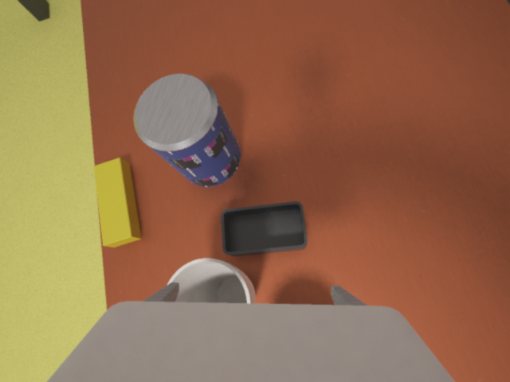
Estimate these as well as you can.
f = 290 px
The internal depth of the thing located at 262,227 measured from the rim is 24 mm.
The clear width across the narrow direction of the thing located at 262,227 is 41 mm.
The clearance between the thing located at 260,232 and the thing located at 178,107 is 37 mm.
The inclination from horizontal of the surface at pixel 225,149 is 90°.
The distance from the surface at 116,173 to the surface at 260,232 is 179 mm.
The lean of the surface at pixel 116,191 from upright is 90°.
